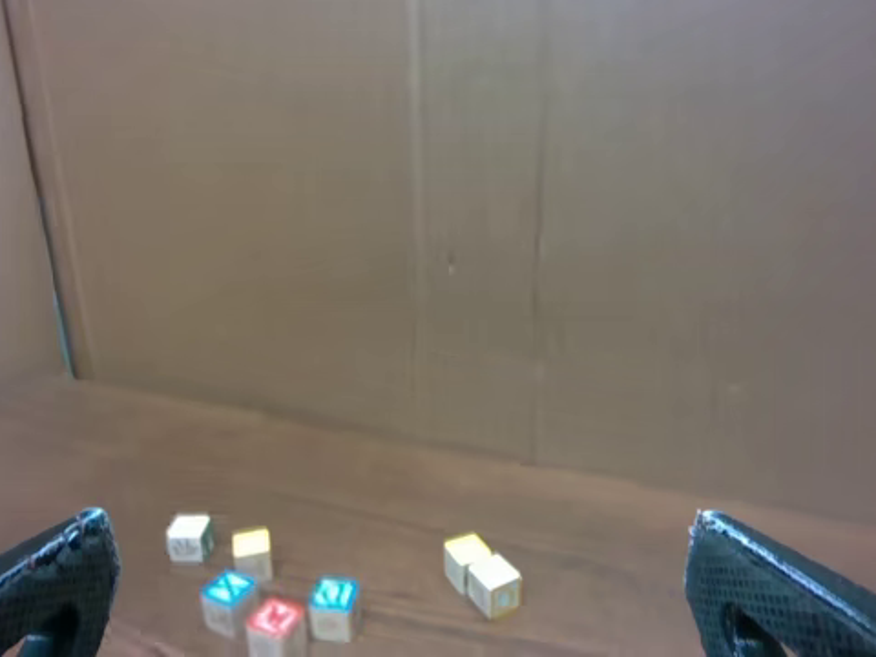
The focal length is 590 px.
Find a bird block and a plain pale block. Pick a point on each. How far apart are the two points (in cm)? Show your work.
Bird block: at (230, 592), depth ≈ 44.8 cm
Plain pale block: at (466, 548), depth ≈ 48.9 cm
Difference across the image ≈ 18.5 cm
Depth difference = 48.9 - 44.8 = 4.1 cm
Straight-line distance = √(difference across the image² + depth difference²) = √(18.5² + 4.1²) = 18.9 cm
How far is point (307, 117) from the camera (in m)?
0.711
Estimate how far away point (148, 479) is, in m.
0.682
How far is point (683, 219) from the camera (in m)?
0.561
